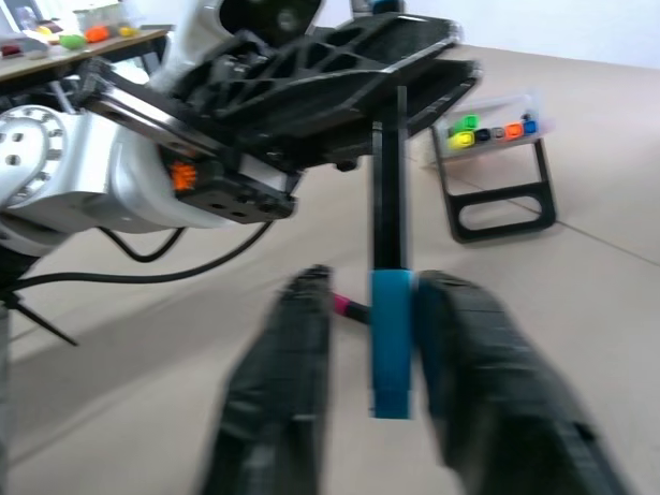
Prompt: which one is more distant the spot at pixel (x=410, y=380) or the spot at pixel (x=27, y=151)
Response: The spot at pixel (x=27, y=151)

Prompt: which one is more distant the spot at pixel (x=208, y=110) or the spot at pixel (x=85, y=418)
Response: The spot at pixel (x=85, y=418)

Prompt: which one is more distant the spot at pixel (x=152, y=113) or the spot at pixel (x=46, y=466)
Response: The spot at pixel (x=46, y=466)

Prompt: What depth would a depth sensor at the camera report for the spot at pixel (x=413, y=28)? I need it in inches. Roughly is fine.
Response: 4 in

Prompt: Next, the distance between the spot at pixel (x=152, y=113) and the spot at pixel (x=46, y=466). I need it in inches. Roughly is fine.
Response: 8 in

